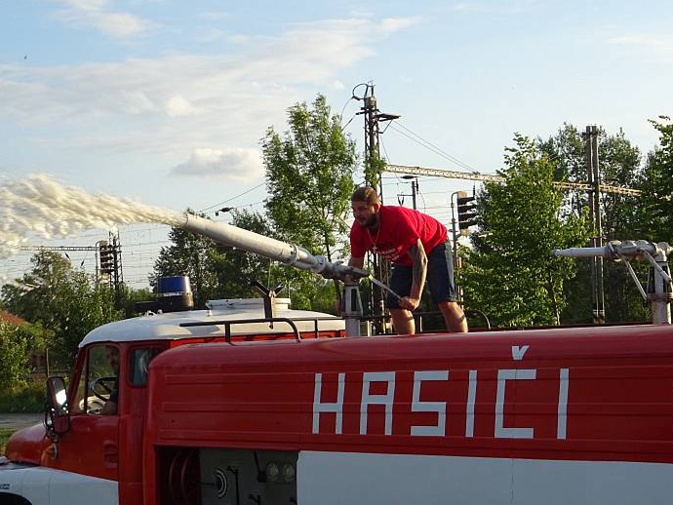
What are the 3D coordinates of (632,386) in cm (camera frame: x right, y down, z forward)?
(142, 64, 490)

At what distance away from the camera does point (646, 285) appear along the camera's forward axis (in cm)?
615

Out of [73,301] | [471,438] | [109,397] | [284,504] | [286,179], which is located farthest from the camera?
[73,301]

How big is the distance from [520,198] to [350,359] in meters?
25.7

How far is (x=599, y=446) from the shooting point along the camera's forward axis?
4.89 meters

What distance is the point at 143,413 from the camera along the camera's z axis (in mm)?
7252

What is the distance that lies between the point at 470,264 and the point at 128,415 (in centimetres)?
2707

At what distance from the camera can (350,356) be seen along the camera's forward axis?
19.5ft

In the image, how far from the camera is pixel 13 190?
7739mm

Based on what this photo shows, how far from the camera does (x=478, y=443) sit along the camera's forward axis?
5269 millimetres

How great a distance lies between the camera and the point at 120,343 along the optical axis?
298 inches

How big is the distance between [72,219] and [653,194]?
22.1 m

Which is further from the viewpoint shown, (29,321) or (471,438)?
(29,321)

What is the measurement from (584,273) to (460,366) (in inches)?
2377

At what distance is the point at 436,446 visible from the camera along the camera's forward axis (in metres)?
5.42

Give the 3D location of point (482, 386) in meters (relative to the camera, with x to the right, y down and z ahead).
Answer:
(0.76, 0.70, 5.37)

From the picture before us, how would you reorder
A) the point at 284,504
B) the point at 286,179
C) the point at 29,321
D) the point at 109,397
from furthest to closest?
the point at 29,321 → the point at 286,179 → the point at 109,397 → the point at 284,504

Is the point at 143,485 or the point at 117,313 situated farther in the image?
the point at 117,313

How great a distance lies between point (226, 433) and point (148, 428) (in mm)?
772

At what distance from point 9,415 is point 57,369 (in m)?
20.0

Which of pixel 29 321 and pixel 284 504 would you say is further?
pixel 29 321

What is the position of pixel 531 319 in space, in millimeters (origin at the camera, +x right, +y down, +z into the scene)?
(5564, 1911, 29297)

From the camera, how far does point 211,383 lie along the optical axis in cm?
658
